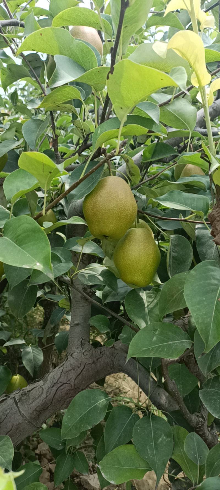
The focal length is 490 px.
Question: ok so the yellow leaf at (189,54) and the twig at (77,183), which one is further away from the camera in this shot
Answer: twig

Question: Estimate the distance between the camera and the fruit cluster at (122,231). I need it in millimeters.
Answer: 657

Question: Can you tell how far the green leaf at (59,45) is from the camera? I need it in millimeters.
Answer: 580

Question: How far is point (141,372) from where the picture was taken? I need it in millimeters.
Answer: 864

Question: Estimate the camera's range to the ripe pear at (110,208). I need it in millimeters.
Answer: 631

